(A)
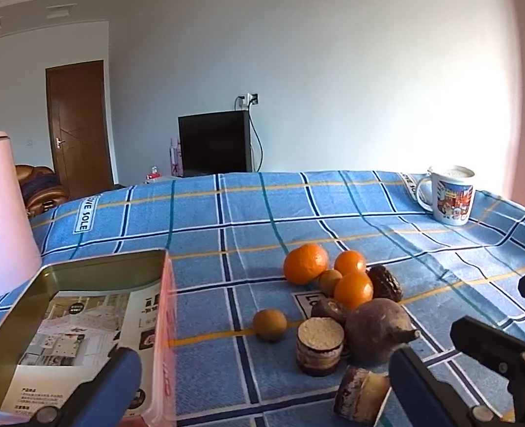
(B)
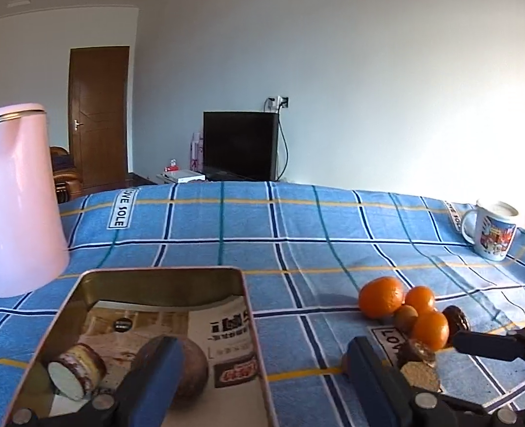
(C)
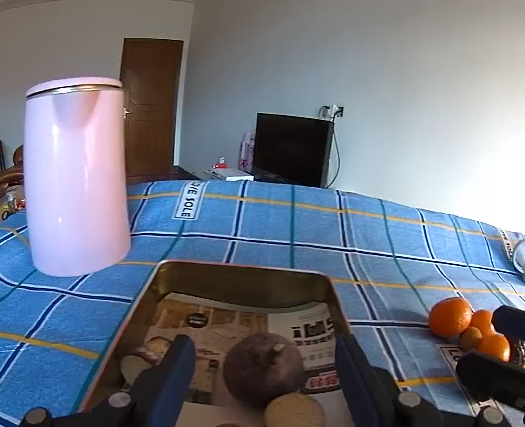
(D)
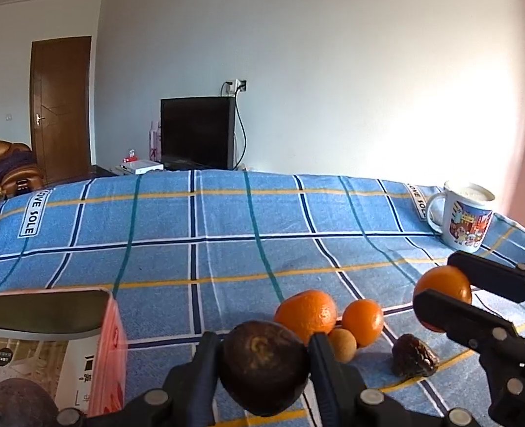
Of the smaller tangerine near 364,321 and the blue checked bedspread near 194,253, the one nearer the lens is the smaller tangerine.
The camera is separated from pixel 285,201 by 423mm.
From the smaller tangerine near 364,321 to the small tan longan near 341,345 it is 30mm.
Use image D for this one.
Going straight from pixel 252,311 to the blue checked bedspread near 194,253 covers 115mm.
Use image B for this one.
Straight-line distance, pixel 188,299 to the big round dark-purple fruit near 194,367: 108mm.
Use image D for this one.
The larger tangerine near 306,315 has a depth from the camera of 194mm.
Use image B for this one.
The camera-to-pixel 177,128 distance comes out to 2928mm.
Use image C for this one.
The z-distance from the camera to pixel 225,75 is 3003mm.
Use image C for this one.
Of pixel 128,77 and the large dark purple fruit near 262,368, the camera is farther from pixel 128,77.
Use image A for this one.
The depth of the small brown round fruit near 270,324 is 218mm.
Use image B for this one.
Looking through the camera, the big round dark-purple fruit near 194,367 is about 164mm away.
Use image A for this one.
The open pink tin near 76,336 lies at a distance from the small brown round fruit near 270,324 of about 179mm.
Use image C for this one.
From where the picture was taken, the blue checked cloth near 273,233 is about 420mm away.
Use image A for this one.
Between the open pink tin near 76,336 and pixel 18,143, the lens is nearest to the open pink tin near 76,336.
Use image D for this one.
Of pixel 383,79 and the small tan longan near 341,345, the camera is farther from pixel 383,79.
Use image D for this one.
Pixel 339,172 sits 1388mm from the camera.
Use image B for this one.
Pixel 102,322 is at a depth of 232mm.
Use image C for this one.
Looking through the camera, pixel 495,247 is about 456mm away.
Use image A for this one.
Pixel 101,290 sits 287mm from the camera.
